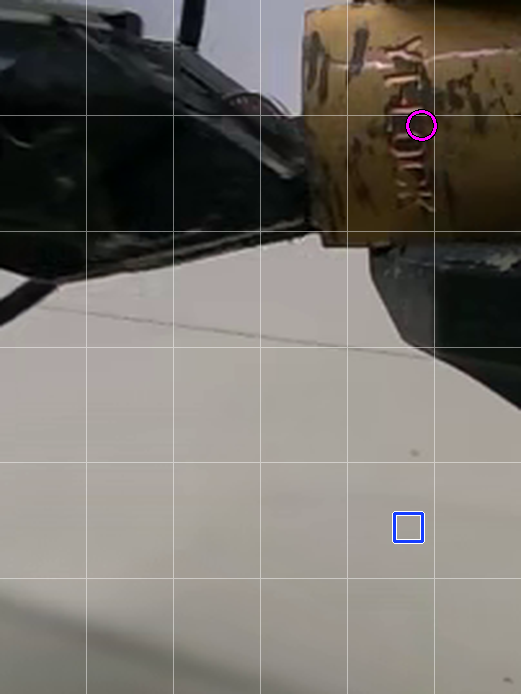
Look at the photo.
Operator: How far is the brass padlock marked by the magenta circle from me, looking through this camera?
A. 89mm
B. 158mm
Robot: A. 89mm
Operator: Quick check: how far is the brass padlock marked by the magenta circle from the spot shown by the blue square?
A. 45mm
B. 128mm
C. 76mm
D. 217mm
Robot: D. 217mm
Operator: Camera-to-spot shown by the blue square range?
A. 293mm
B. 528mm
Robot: A. 293mm
